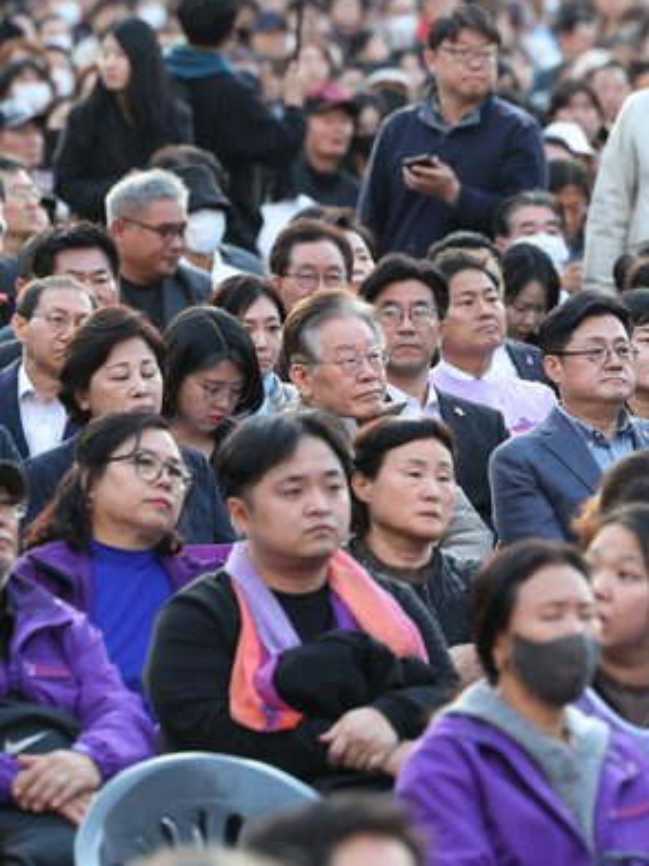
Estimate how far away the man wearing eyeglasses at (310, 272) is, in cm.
1967.2
